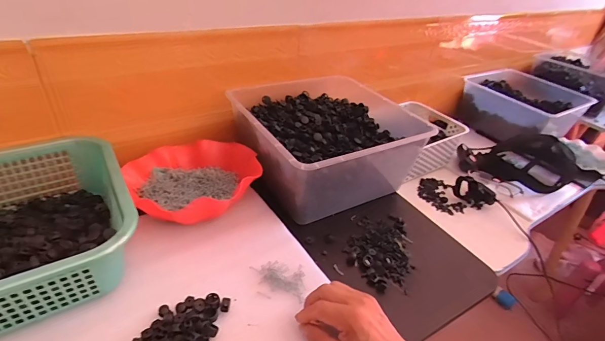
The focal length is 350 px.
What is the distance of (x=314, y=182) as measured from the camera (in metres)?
0.525

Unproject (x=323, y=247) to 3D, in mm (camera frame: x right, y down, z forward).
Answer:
(33, 123, 553)

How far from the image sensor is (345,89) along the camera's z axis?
0.812 metres

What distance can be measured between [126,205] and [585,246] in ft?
7.728

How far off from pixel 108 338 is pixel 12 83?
39.4 cm

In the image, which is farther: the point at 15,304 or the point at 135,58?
the point at 135,58

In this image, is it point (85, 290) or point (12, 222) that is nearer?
point (85, 290)

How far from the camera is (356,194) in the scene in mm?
635

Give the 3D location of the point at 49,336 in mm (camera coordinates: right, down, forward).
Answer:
(-288, 189, 394)

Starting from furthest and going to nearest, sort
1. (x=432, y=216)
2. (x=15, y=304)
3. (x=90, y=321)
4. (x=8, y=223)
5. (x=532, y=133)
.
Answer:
(x=532, y=133) → (x=432, y=216) → (x=8, y=223) → (x=90, y=321) → (x=15, y=304)

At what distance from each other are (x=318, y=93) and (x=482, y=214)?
19.18 inches

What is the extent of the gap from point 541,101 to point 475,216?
77.8 cm

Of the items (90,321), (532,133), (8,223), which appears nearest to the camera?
(90,321)

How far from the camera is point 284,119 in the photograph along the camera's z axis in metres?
0.707

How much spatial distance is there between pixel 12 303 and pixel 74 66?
34.7 cm

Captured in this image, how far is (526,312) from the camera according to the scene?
4.771 feet

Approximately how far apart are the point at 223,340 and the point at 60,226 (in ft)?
0.937

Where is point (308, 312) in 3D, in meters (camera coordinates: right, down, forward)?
(0.007, 0.164, 0.402)

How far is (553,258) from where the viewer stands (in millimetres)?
1644

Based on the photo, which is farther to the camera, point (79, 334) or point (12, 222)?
point (12, 222)

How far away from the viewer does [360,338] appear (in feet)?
1.197

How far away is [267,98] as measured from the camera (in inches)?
28.80

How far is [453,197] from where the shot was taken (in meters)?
0.873
